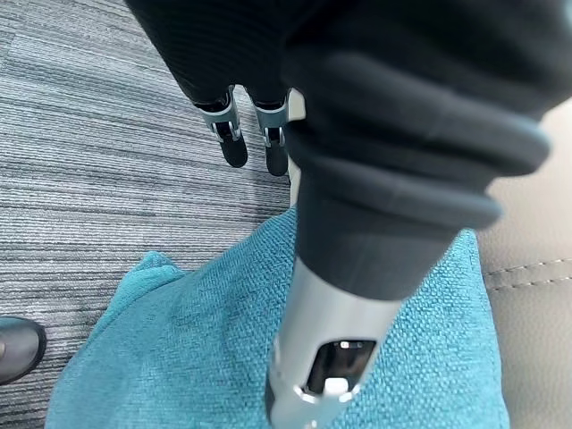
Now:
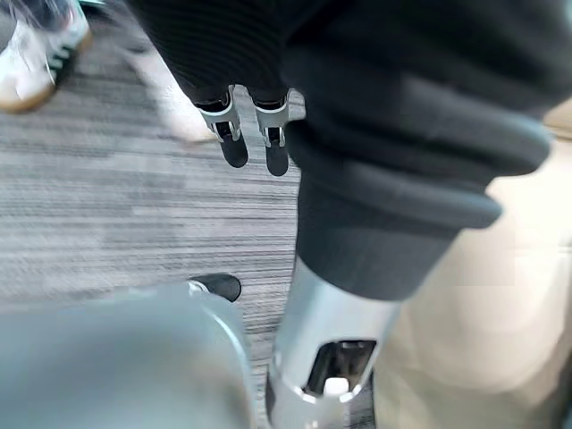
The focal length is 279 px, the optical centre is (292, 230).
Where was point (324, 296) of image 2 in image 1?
moved
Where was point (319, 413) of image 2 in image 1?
moved
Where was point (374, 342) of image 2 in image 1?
on the gripper
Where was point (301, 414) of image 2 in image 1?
moved
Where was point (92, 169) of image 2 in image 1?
out of view
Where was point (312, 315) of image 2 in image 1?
moved
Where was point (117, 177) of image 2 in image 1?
out of view
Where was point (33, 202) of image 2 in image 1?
out of view
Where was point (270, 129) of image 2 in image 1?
on the gripper
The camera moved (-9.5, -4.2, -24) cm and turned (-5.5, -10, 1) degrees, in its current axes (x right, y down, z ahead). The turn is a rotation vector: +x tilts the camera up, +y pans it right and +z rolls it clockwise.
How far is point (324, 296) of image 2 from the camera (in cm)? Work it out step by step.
Match in image 1: it moved, so can't triangulate
Depth by eye ≈ 6.3 cm
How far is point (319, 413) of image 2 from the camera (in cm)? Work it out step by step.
Match in image 1: it moved, so can't triangulate
Depth by eye ≈ 7.5 cm
